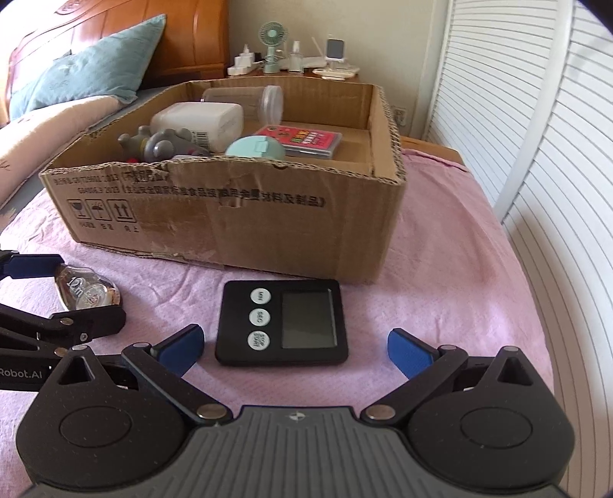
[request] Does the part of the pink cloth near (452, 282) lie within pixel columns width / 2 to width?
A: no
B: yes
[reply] B
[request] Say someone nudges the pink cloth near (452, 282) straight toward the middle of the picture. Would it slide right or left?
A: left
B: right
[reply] A
